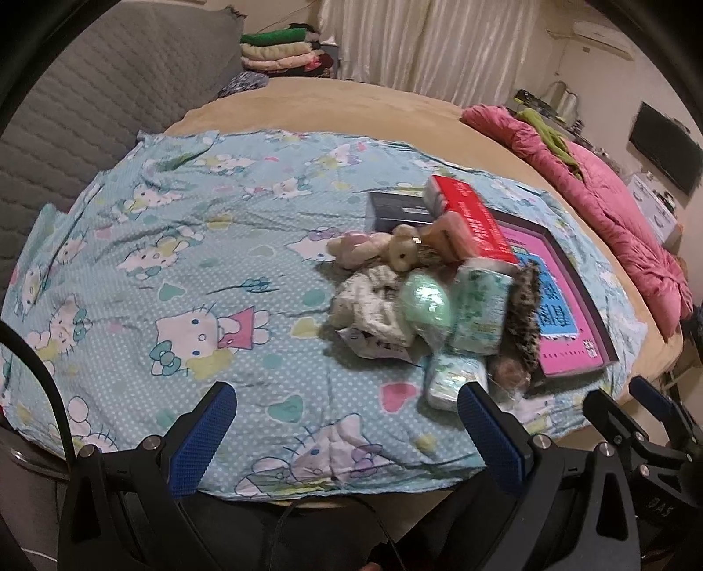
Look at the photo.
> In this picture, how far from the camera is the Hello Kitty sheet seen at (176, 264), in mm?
272 millimeters
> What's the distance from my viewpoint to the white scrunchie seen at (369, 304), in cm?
22 centimeters
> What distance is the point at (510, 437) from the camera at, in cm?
7 centimeters
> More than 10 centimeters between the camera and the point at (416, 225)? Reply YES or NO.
YES
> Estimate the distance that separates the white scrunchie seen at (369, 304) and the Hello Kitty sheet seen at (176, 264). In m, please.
0.23 meters
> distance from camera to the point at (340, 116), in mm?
687 millimeters
